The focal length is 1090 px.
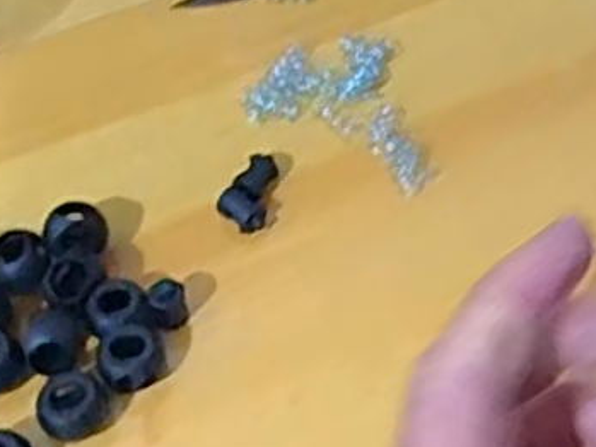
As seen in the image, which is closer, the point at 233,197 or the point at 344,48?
the point at 233,197

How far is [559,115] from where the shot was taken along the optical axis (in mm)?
337

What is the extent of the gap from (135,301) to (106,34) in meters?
0.111

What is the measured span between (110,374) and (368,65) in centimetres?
12.8

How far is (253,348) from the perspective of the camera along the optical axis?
0.965 ft

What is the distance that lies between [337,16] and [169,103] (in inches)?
2.55

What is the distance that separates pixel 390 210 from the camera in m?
0.317

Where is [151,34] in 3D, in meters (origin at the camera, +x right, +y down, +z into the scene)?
(-0.049, -0.063, 0.362)

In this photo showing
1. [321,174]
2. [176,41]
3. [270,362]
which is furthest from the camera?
[176,41]

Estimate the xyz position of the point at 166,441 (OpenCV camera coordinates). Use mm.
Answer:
(-33, 55, 278)

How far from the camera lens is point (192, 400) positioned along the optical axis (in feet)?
0.932

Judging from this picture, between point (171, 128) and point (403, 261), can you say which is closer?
point (403, 261)

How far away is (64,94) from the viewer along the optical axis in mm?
348

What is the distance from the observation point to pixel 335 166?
0.327m

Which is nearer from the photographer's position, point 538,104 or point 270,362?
point 270,362

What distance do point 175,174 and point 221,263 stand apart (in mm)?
34

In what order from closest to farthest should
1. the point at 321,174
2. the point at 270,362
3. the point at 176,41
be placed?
the point at 270,362 → the point at 321,174 → the point at 176,41

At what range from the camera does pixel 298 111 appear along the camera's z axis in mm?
338

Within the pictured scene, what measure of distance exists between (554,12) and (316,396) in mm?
160

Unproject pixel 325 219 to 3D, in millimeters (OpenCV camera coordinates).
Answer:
(8, -1, 318)

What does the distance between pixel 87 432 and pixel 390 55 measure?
15.2 cm

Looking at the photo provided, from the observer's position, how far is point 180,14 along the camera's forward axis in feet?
1.206

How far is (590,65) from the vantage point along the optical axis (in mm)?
347
